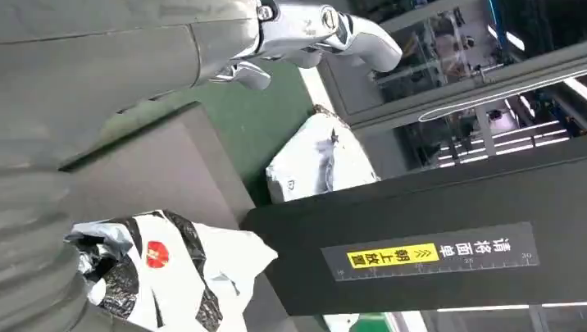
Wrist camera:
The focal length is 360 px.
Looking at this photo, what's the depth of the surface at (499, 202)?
31.9cm
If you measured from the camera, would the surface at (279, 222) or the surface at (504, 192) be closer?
The surface at (504, 192)
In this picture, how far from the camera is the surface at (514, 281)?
35.1cm
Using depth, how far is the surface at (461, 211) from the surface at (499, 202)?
3.5cm
